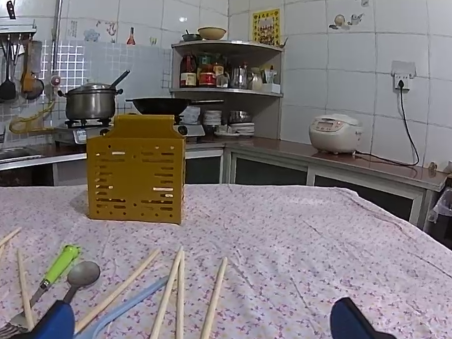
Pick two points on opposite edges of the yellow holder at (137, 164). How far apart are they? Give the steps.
Real size ≈ 15.2 cm
Edge pixels: (87, 167), (184, 169)
Size in the image = √((184 - 87)² + (169 - 167)²) = 97 px
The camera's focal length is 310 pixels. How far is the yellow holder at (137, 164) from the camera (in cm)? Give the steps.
Depth = focal length · real size / size in the image = 310 · 15.2 / 97 = 48.6 cm
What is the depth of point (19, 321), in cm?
22.7
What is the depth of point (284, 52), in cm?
185.4
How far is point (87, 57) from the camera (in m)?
1.56
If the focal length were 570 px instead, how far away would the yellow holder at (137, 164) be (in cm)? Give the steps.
Depth = focal length · real size / size in the image = 570 · 15.2 / 97 = 89.3 cm
